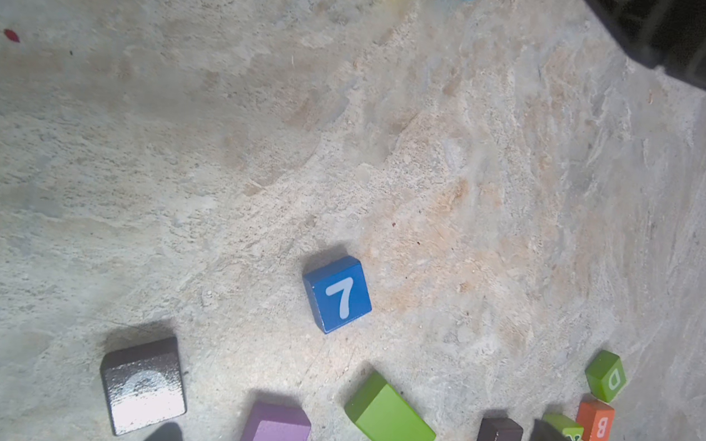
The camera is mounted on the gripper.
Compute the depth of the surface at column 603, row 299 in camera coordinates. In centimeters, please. 32.3cm
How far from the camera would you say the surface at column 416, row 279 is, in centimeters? 23.1cm
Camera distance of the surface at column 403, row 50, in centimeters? 20.6cm
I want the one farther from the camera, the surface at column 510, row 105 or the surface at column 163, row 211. the surface at column 510, row 105
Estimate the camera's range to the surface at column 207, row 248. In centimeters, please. 17.6cm
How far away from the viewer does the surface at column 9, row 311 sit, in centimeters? 14.7cm
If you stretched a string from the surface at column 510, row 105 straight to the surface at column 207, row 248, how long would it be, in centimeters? 20.4cm
